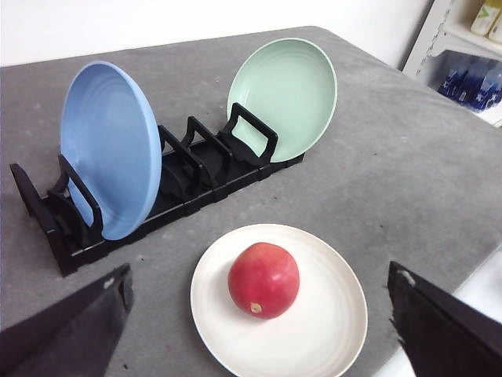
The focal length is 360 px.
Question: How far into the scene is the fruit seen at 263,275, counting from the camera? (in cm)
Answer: I'd estimate 36.8 cm.

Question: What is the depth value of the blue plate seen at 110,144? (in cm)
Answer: 44.1 cm or so.

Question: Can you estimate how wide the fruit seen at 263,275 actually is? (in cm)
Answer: Around 7.7 cm, I'd say.

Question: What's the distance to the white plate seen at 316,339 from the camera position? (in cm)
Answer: The white plate seen at 316,339 sits about 40.1 cm away.

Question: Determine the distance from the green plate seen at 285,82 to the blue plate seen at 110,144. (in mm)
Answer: approx 303 mm

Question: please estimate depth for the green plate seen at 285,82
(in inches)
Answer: Looks like 23.6 in.

